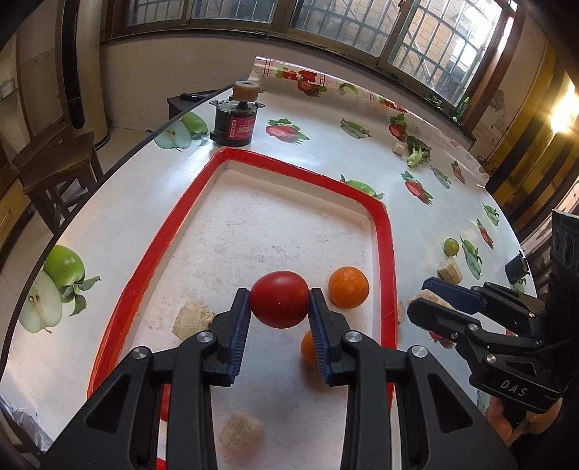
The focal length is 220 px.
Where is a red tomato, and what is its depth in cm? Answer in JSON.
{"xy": [280, 296], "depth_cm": 10.8}
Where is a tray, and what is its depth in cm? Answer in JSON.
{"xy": [252, 216], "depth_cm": 22.3}
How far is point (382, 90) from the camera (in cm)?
96.5
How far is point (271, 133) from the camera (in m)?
0.34
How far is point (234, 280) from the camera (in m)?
0.18
